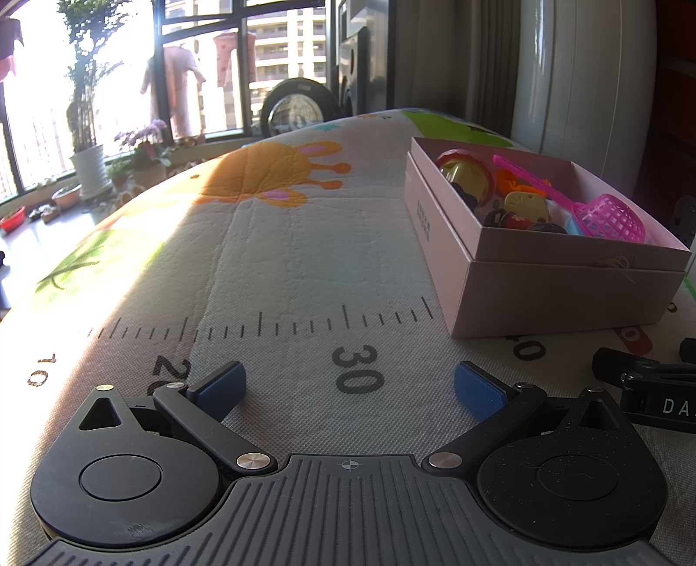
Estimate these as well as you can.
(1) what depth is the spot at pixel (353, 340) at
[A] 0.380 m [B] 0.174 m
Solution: B
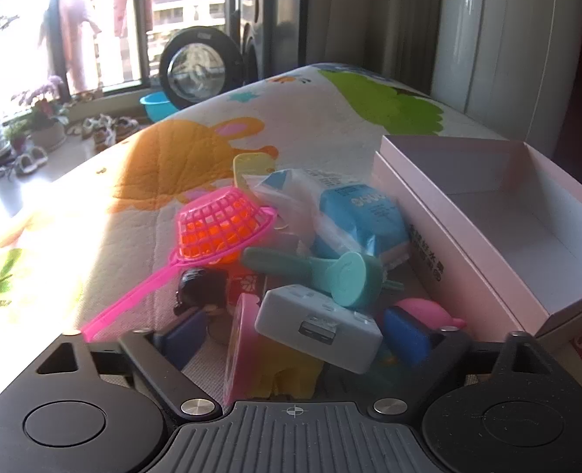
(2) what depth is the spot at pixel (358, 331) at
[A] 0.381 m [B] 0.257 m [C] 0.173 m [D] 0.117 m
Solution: D
